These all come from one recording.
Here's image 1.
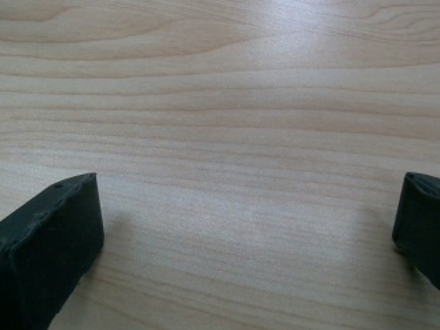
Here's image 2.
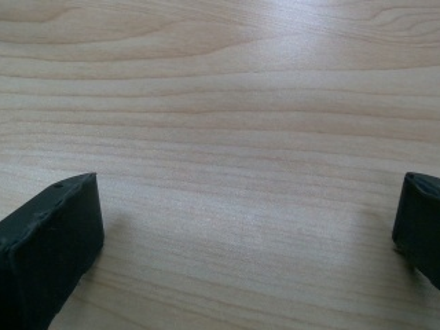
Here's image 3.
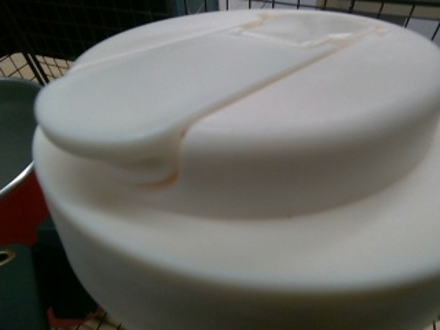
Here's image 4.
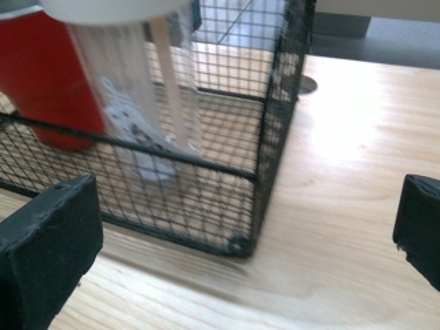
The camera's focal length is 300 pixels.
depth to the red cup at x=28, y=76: 23 cm
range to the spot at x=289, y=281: 21 cm
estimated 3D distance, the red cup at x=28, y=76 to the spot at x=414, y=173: 34 cm
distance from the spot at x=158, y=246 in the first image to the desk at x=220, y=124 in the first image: 5 cm
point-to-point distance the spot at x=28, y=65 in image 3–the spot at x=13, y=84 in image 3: 37 cm
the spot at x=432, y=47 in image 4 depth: 190 cm
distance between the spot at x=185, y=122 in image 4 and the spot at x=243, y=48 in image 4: 31 cm
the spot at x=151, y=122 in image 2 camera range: 12 cm
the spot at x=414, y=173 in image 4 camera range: 28 cm
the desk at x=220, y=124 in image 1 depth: 12 cm
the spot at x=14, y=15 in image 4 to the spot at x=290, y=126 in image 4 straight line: 26 cm
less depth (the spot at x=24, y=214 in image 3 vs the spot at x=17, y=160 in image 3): the spot at x=24, y=214 in image 3
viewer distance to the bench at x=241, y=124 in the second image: 12 cm
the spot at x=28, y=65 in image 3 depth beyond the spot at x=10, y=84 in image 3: 30 cm
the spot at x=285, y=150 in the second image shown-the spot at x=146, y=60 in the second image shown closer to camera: the spot at x=285, y=150 in the second image shown
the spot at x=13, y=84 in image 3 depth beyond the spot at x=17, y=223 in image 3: 4 cm
